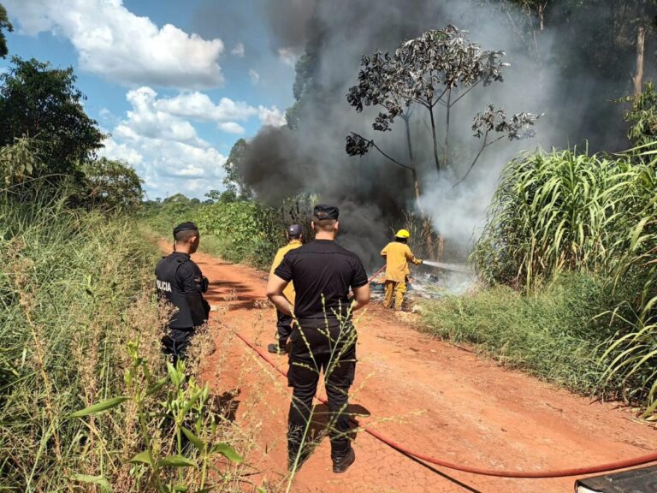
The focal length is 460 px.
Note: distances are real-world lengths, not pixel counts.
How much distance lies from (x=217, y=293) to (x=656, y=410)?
7.06 meters

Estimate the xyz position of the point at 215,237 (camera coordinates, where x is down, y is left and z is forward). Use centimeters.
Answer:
(-35, 440, 1783)

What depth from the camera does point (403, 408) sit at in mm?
3891

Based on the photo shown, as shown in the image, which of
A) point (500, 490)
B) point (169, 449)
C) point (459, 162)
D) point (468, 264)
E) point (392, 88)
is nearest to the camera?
point (169, 449)

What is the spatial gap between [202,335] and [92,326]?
0.61m

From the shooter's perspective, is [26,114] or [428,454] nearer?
[428,454]

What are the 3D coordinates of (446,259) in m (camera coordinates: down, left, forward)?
(0.32, -2.84, 11.00)

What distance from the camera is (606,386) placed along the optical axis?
13.9 feet

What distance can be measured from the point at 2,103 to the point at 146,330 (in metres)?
7.75

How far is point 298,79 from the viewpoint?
21.5 metres

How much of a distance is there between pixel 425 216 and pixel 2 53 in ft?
35.3

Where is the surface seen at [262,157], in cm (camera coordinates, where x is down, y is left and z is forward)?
(-269, 202, 1396)

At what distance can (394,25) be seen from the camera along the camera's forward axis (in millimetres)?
12789

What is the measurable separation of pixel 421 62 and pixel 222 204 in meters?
14.2

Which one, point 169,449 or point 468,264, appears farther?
point 468,264

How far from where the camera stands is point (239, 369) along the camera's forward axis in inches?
178

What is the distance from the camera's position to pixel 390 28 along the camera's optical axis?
12.9 metres

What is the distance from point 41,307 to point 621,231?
5.31 meters

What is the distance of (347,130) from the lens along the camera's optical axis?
1345 centimetres

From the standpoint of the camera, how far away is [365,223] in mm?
12453

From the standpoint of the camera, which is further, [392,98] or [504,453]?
[392,98]

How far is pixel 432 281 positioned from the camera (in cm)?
977

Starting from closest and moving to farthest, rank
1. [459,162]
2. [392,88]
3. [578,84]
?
[392,88] < [459,162] < [578,84]
